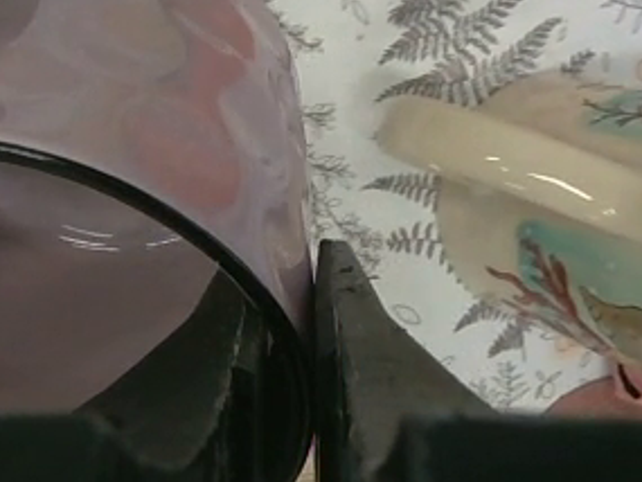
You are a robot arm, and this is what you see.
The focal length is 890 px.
Depth to point (377, 5), please.

Point (377, 5) sits about 29.2 cm away.

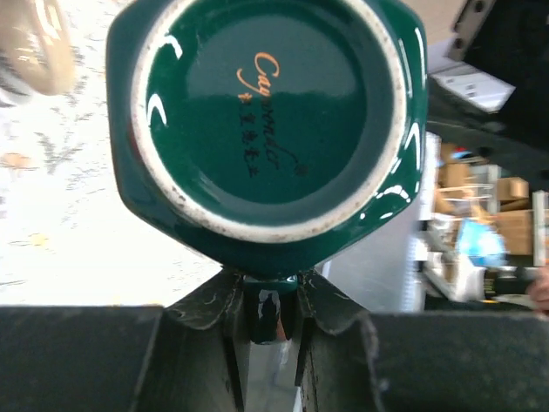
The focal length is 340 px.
Depth to point (527, 11), please.

Point (527, 11) sits about 17.2 cm away.

